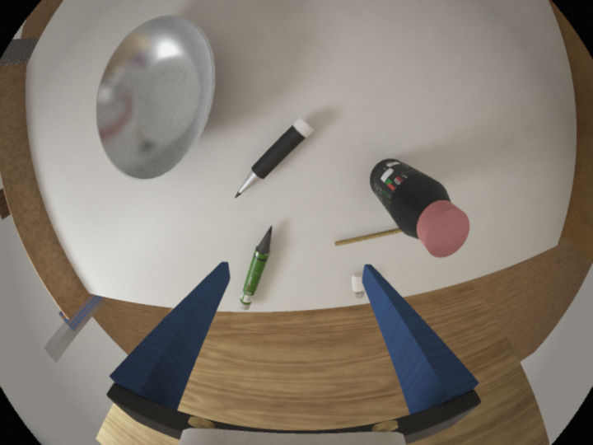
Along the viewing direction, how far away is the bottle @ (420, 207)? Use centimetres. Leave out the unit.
10.6
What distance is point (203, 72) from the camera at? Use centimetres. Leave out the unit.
15.3
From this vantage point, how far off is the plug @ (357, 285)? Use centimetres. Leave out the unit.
24.0
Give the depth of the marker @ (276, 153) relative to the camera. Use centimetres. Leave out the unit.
18.0
